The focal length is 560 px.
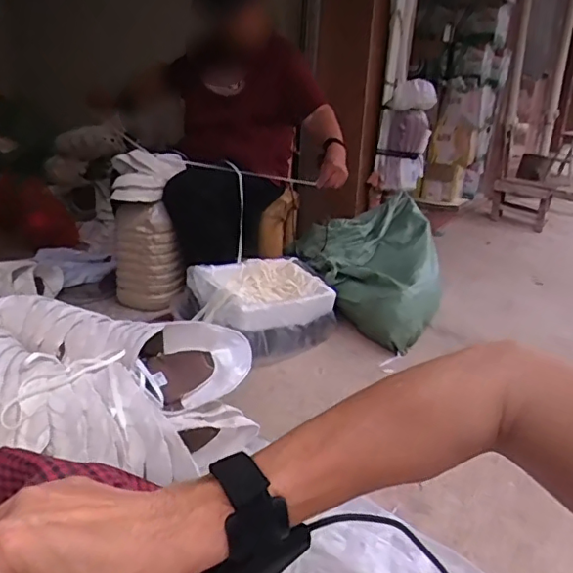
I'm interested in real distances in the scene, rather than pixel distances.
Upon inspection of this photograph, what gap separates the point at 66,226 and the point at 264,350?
3.641ft

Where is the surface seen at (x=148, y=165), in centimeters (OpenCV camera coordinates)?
(-37.2, -32.5, 149.5)

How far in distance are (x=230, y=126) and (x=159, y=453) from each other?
3.479 ft

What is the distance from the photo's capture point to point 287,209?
5.878 ft

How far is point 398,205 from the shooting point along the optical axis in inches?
74.66

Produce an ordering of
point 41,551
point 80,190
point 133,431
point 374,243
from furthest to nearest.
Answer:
1. point 80,190
2. point 374,243
3. point 133,431
4. point 41,551

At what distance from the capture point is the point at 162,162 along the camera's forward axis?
1.526 metres

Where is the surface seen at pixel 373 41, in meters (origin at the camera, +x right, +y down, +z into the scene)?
(0.281, -0.796, 1.806)

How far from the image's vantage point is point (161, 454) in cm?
77.6

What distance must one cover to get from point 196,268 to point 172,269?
134 mm

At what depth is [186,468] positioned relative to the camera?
30.56 inches

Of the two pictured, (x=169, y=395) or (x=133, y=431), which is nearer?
(x=133, y=431)

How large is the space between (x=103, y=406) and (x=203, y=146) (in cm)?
119.2

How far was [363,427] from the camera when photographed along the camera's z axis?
32.4 cm

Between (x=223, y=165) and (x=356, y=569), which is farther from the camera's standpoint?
(x=223, y=165)

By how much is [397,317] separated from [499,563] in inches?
27.65

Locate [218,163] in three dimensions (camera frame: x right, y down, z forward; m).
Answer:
(-0.192, -0.347, 1.572)

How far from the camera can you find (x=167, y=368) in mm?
1014

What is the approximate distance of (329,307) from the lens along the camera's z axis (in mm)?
1533

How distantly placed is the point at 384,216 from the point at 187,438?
45.38 inches

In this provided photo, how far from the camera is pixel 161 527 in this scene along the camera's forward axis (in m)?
0.294

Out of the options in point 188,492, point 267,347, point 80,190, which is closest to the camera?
point 188,492

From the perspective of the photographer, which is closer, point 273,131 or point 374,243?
point 273,131
